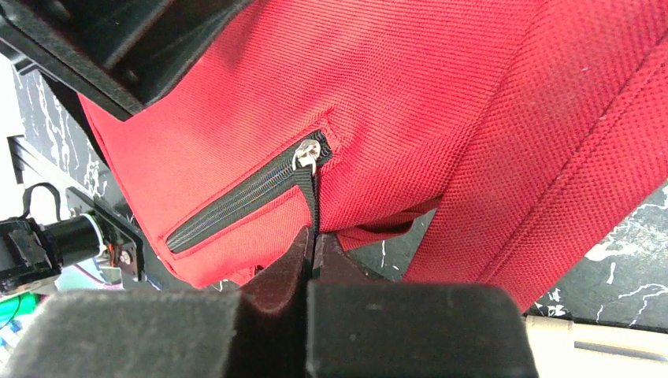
Query: Do the jaws appear to the left of the pocket zipper at 288,171?
Result: no
Query: Moving the pocket zipper at 288,171 toward the coarse-woven red student bag at 472,108: is that a move to the left or to the right in this view?
Result: right
